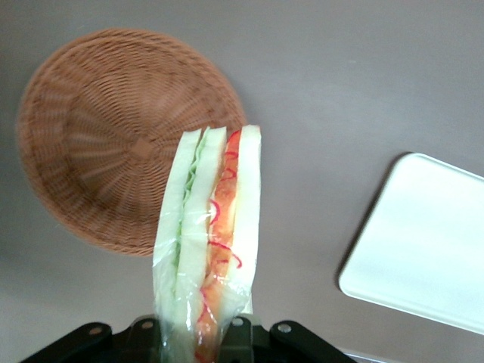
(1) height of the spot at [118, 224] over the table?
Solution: Relative to the table, the height of the spot at [118, 224] is 2.8cm.
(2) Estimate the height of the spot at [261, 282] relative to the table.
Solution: Measured up from the table, the spot at [261, 282] is at 0.0cm.
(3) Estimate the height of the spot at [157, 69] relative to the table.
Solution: Relative to the table, the height of the spot at [157, 69] is 2.1cm.
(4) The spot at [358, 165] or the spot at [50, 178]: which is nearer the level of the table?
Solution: The one that's lower is the spot at [358, 165].
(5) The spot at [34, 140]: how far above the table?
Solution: The spot at [34, 140] is 4.7cm above the table.
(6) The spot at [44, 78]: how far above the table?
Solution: The spot at [44, 78] is 5.5cm above the table.
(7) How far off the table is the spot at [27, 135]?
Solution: Relative to the table, the height of the spot at [27, 135] is 5.3cm.
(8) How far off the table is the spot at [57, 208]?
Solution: The spot at [57, 208] is 5.4cm above the table.
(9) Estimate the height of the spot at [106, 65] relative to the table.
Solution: Relative to the table, the height of the spot at [106, 65] is 2.5cm.
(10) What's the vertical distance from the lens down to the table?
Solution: The lens's height over the table is 43.8cm.
